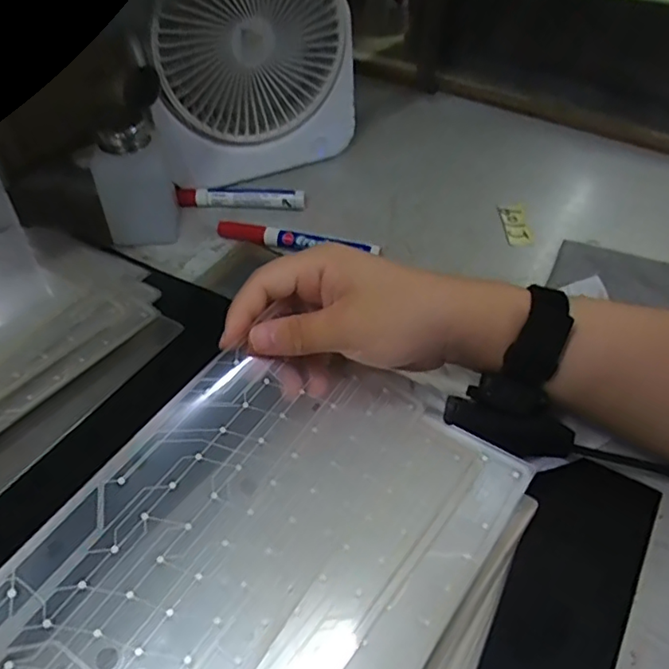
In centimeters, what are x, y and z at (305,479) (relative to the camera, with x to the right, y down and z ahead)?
(-1.5, 7.6, 30.6)

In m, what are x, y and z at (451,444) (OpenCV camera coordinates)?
(0.065, 0.061, 0.324)

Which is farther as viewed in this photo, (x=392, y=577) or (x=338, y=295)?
(x=338, y=295)

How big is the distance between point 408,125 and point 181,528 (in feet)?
1.658

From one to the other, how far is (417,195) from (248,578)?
38.8 cm

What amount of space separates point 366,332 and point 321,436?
0.205 ft

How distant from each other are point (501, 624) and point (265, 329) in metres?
0.193

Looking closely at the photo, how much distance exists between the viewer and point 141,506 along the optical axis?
27.8 cm

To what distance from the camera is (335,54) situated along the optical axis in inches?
20.70

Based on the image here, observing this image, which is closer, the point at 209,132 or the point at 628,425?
the point at 628,425

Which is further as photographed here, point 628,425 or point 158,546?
point 628,425

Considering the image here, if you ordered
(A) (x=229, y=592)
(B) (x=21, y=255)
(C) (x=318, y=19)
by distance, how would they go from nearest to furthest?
1. (A) (x=229, y=592)
2. (B) (x=21, y=255)
3. (C) (x=318, y=19)

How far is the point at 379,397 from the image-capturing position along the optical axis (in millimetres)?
341

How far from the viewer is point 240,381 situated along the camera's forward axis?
12.62 inches

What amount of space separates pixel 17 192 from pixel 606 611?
582 millimetres

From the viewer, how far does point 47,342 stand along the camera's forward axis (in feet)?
1.210

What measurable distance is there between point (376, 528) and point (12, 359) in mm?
243

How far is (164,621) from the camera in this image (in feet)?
0.847

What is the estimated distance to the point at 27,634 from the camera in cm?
24.2

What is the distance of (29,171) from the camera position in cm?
60.9

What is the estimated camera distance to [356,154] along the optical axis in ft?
1.998

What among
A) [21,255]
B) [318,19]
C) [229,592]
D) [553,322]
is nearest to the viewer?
[229,592]

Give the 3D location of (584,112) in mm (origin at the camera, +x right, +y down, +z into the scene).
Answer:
(306, -272, 717)
